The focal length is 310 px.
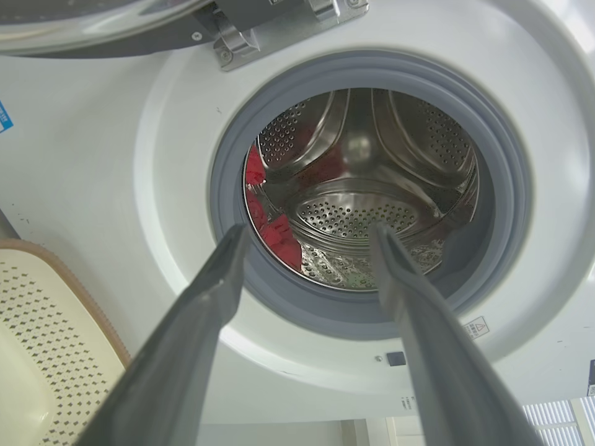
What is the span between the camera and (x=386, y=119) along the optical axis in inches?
25.09

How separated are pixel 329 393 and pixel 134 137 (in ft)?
1.347

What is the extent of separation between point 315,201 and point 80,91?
52.8 centimetres

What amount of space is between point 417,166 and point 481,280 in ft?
1.249

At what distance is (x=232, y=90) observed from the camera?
1.010 ft

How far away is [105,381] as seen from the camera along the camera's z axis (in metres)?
0.422

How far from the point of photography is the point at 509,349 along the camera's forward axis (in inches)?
13.70

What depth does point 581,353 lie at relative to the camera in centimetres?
32.8

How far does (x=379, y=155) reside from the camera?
681 millimetres

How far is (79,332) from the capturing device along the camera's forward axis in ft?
1.316

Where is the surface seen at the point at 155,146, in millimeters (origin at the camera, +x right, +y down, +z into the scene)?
(-161, -87, 349)

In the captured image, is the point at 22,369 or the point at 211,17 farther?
the point at 22,369

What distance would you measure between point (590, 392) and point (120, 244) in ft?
2.044

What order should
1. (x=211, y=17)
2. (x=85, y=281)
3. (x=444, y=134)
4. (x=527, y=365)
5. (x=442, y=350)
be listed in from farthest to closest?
1. (x=444, y=134)
2. (x=85, y=281)
3. (x=527, y=365)
4. (x=211, y=17)
5. (x=442, y=350)

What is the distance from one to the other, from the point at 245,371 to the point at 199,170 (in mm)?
294

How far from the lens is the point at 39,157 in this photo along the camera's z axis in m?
0.368

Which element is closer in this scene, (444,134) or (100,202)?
(100,202)

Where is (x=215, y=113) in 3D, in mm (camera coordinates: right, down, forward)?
(-86, -116, 321)

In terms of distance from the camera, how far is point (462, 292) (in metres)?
0.346

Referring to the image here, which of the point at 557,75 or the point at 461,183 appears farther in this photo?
the point at 461,183

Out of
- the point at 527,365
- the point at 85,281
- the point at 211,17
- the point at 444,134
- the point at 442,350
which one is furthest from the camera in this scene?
the point at 444,134

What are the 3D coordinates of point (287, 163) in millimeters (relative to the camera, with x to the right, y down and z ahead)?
(-24, -143, 738)

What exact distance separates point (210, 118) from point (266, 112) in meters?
0.064
